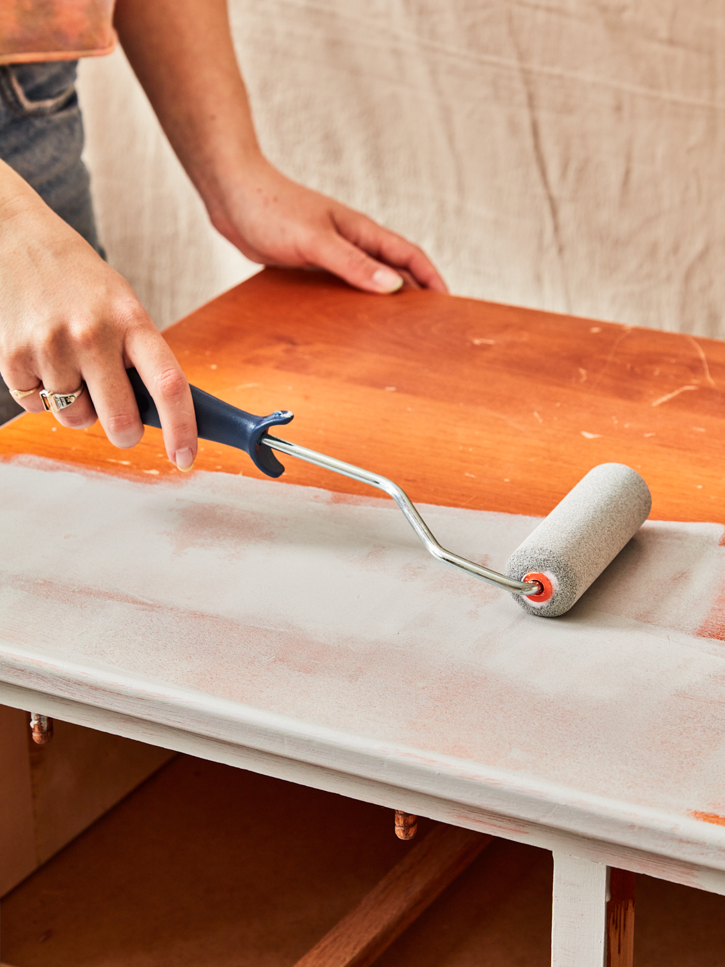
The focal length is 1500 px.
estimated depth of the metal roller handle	28.0 in
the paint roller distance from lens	26.3 in
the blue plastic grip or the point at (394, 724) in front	the point at (394, 724)
